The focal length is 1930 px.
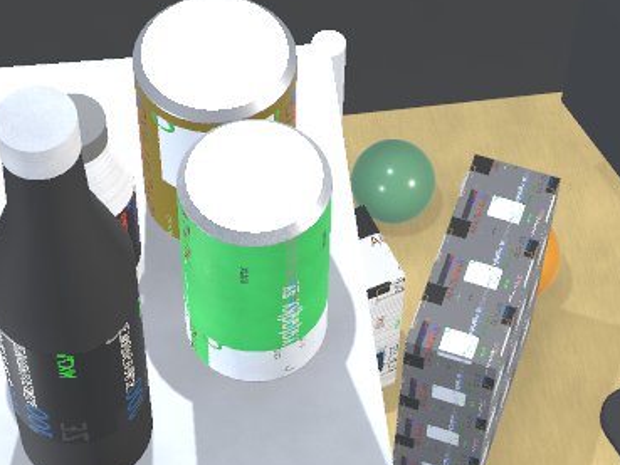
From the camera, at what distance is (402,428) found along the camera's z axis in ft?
4.363

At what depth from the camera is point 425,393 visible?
1280 mm

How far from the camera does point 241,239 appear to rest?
2.624 feet

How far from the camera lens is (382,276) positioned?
1.325 m

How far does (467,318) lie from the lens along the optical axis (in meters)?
1.246

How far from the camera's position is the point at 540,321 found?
1.483 m

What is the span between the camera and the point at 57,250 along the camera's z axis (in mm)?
733
